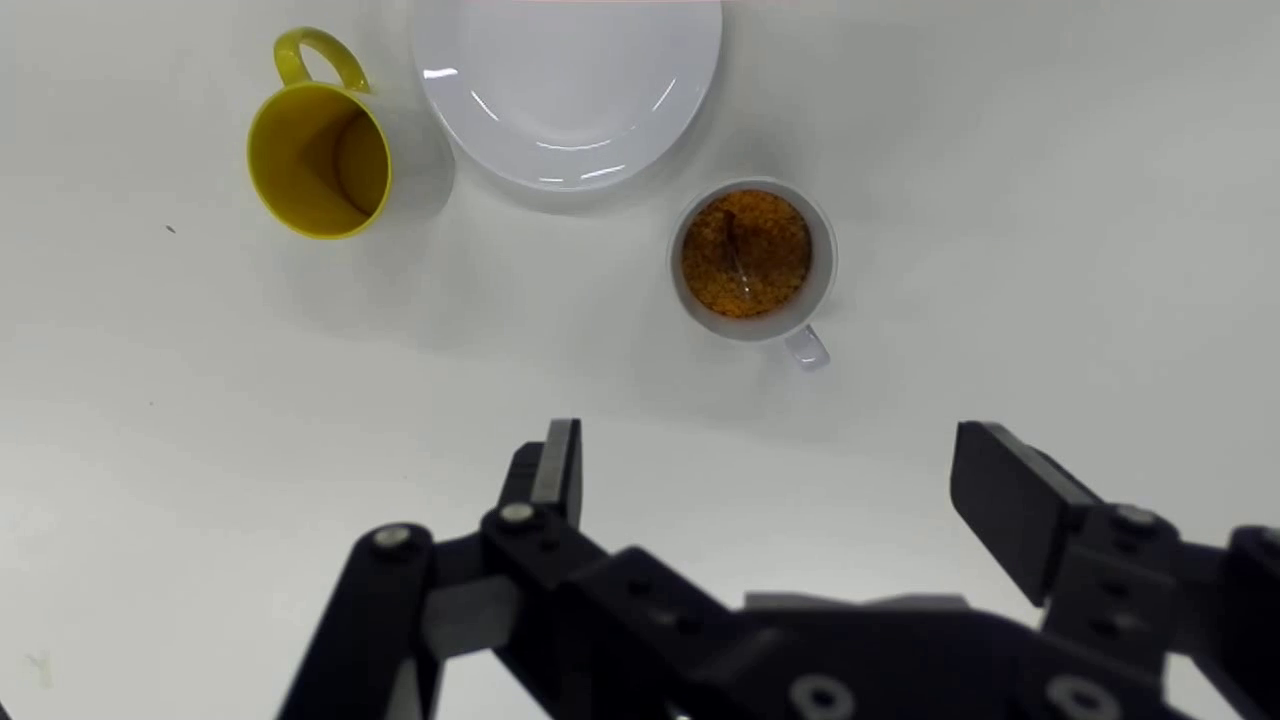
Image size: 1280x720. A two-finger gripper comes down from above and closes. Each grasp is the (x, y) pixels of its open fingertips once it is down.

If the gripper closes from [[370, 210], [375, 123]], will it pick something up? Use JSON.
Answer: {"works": false, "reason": "too_narrow"}

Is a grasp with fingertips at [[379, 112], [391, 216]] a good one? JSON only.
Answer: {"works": false, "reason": "too_narrow"}

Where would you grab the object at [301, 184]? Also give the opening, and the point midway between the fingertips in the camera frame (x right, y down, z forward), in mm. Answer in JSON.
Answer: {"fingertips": [[393, 95], [397, 235]], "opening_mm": 90, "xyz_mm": [-156, -128, 455]}

